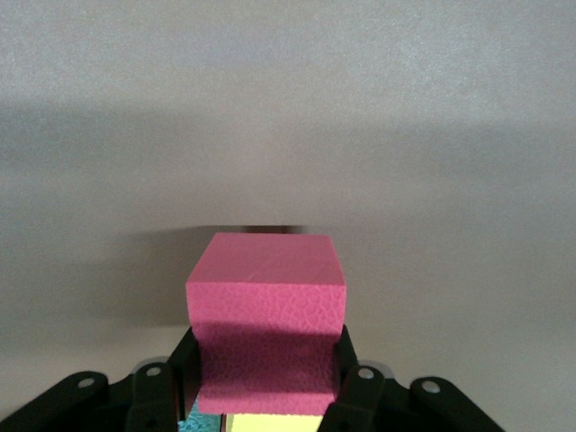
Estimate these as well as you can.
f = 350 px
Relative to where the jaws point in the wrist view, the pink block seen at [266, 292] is 38 millimetres up.
